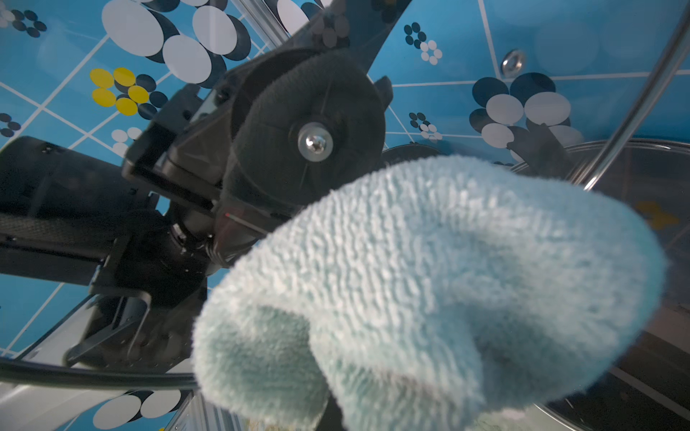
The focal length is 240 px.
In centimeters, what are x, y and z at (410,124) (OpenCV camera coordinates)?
(11.9, -18.3, 54.5)

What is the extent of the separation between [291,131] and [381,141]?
3.8 cm

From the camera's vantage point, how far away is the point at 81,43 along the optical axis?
1.293 ft

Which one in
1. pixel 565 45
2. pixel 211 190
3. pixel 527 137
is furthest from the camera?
pixel 527 137

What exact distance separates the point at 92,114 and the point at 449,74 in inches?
24.13

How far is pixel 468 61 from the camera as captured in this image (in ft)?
1.156

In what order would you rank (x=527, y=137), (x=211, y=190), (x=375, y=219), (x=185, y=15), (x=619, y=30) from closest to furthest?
(x=375, y=219)
(x=211, y=190)
(x=619, y=30)
(x=527, y=137)
(x=185, y=15)

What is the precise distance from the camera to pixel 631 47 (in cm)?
23.8

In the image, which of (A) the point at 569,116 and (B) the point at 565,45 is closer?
(B) the point at 565,45

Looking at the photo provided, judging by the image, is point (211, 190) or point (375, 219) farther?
point (211, 190)

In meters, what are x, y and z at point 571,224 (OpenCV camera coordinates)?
(0.045, 0.003, 0.052)

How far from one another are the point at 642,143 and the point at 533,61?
0.513 feet

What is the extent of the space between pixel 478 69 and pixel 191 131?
38.8 centimetres

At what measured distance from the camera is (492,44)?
31.4 cm

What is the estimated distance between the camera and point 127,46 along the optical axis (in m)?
0.427

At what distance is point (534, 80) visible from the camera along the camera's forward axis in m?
0.319

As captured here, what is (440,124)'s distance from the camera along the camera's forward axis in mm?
488

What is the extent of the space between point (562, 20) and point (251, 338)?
0.380m

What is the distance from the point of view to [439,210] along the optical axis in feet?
0.181

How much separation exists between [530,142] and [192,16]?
2.178ft

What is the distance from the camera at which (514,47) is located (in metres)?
0.302

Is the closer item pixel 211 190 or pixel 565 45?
pixel 211 190

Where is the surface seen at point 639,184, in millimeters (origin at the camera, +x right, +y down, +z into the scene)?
(353, -31, 302)
